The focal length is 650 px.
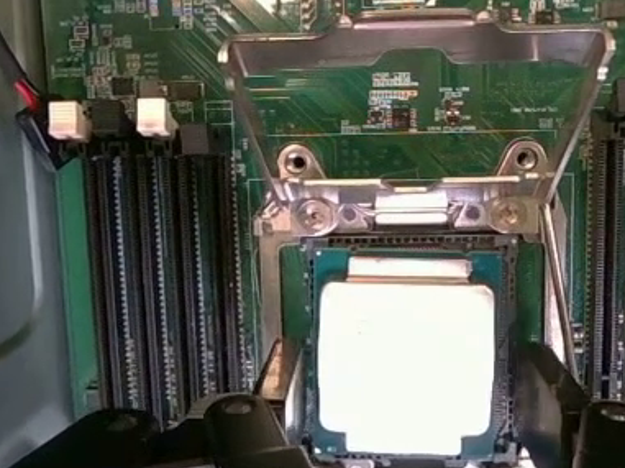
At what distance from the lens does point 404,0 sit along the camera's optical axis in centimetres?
15.0

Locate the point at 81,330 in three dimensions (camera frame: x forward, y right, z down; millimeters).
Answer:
(175, -60, 25)

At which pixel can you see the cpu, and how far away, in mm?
[406,360], 158 mm

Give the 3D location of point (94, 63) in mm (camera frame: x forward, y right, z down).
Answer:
(162, -54, -43)

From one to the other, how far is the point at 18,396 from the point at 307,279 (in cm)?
7.4

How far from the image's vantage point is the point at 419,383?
15.9 cm

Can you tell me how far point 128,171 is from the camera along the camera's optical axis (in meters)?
0.16

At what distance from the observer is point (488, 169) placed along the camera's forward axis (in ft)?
0.51

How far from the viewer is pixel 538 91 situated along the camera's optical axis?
149mm

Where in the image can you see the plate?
(412, 43)

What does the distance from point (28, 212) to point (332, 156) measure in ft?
0.25

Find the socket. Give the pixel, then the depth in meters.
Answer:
[297, 325], 0.168 meters

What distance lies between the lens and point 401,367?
15.9 cm

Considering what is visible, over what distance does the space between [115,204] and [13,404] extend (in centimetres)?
5.2

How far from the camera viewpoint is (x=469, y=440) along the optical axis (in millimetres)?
161

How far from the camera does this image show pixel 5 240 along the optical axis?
0.15 metres

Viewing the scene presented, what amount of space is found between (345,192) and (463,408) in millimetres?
60
